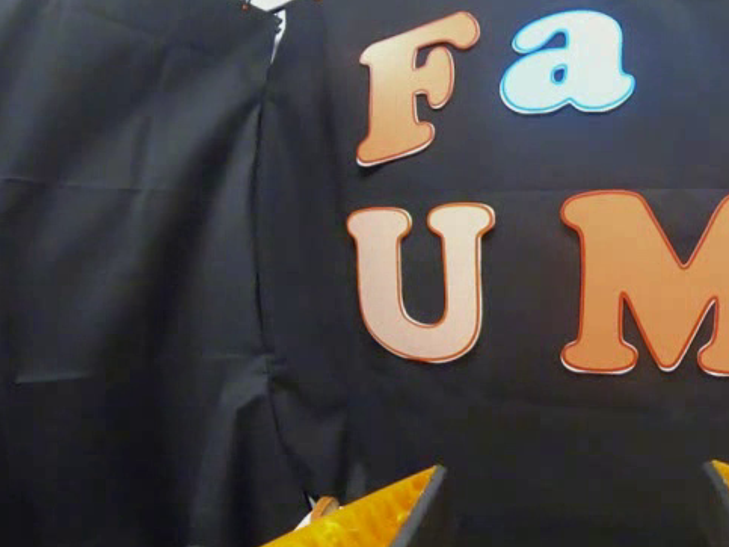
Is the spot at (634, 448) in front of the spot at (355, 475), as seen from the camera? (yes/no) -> Yes
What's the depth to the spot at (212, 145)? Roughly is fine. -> 103 centimetres
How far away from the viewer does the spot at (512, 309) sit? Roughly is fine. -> 73 centimetres
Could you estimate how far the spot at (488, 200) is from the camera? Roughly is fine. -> 76 centimetres
